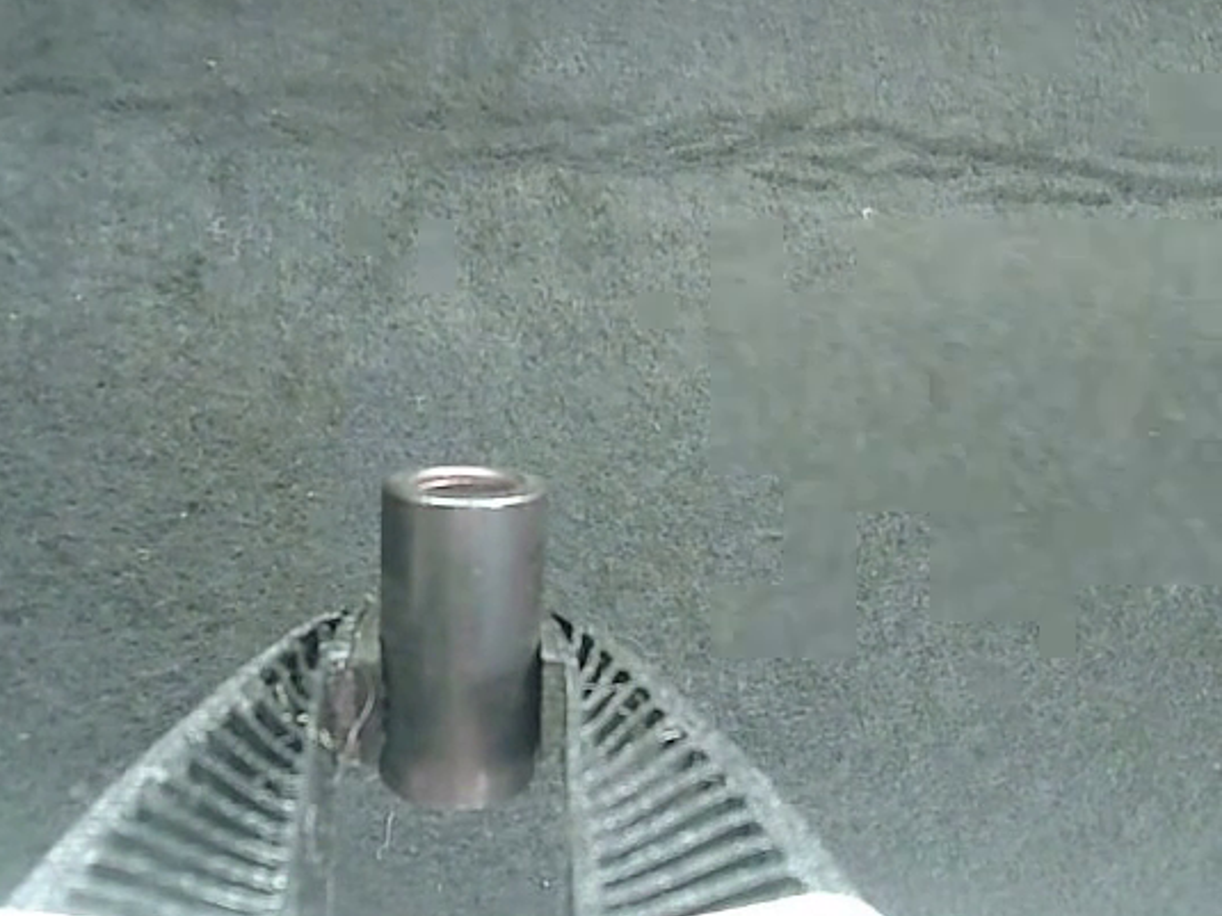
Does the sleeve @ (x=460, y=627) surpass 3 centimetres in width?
No.
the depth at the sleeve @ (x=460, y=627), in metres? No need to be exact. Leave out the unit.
0.12
